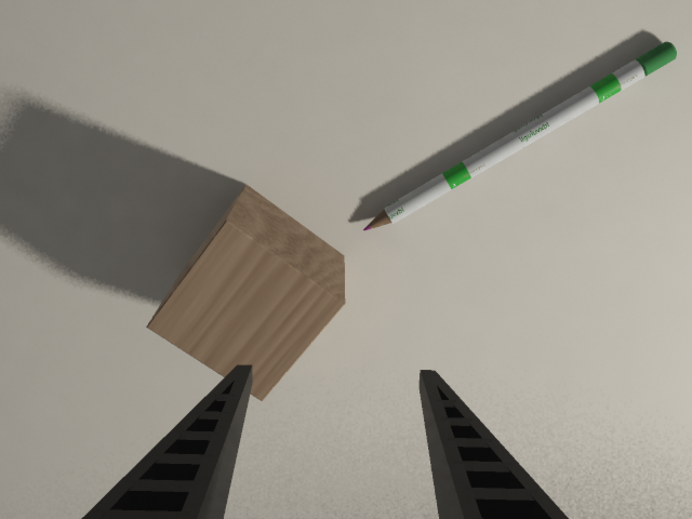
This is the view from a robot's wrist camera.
Question: What's the depth to the cube seen at (x=253, y=293)? Report lengths in metres. Just the number.
Answer: 0.232

Question: What's the range from the camera to the pen seen at (x=527, y=134)? Report lengths in metres. Just the number.
Answer: 0.257

Question: what is distance of point (x=612, y=283) to the camera
Report lengths in metres. Just the number.
Answer: 0.288

Question: I'd like the distance from the camera to point (x=191, y=374). Report lengths in metres. Just the number.
Answer: 0.303

Question: Which object has the greater depth, point (x=415, y=123) or point (x=278, y=385)?
Answer: point (x=278, y=385)

